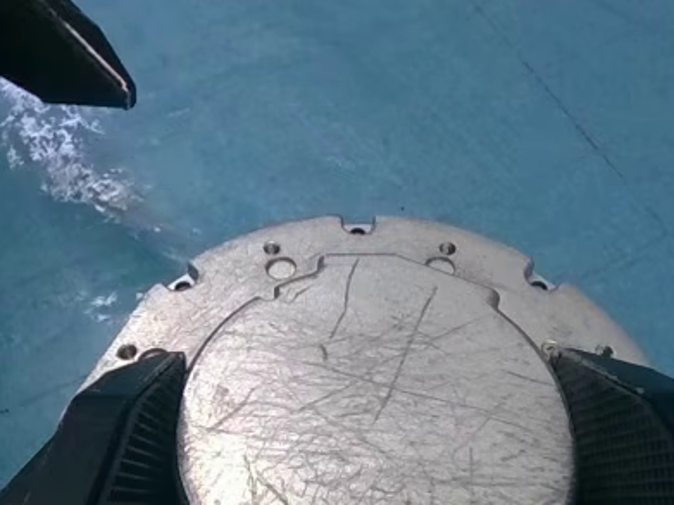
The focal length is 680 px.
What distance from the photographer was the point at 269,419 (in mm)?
90

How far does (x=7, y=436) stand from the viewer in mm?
139

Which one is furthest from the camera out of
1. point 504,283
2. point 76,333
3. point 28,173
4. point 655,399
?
point 28,173

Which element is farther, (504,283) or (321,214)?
(321,214)

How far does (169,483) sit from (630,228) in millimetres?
139

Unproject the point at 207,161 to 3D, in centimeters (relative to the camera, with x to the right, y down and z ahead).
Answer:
(-3.7, -2.6, 19.7)

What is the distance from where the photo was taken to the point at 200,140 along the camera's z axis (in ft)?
0.66

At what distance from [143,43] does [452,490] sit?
0.20 m

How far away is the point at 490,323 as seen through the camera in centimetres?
10.4

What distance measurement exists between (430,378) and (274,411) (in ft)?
0.07

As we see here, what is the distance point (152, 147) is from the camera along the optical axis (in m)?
0.20

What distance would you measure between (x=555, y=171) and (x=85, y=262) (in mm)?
129

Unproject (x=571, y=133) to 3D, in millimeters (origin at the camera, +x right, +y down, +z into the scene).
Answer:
(67, -34, 204)

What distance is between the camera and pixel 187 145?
20.1 cm

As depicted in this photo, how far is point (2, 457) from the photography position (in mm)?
136

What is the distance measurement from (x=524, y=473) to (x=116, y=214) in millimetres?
134

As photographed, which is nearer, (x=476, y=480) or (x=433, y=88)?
(x=476, y=480)

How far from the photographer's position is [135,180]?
0.19 m

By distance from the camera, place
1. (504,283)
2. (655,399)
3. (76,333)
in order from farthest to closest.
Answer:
1. (76,333)
2. (504,283)
3. (655,399)

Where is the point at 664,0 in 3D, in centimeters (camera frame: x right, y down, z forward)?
(11.3, -8.7, 24.9)

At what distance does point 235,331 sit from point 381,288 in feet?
0.08

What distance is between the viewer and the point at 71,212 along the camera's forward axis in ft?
0.60

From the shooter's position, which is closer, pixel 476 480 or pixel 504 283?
pixel 476 480
